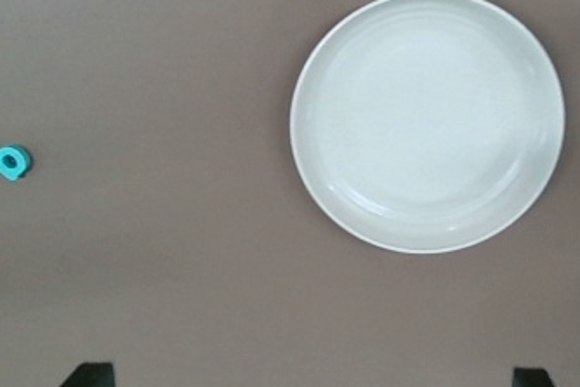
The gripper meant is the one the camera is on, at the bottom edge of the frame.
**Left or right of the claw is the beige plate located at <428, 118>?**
Right, as far as I can tell.

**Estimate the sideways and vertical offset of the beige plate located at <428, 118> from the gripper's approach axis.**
Move 0.062 metres to the right and 0.034 metres up.

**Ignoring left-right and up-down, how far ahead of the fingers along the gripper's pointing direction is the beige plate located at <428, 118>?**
Estimated 0.348 metres.

